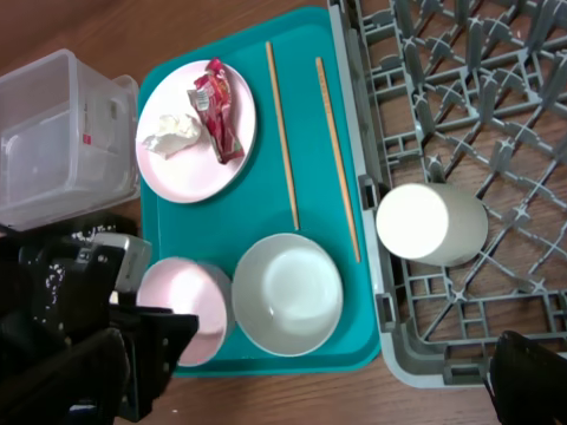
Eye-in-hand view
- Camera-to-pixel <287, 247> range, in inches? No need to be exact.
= 17
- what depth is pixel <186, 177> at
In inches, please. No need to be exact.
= 20
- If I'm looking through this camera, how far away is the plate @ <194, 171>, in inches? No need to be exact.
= 20
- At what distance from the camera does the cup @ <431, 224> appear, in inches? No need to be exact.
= 11
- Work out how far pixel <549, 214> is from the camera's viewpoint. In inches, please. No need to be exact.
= 13
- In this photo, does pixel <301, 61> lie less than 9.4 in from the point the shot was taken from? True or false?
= false
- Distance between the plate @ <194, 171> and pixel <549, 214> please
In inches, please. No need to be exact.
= 16
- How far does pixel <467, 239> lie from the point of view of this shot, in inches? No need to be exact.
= 11
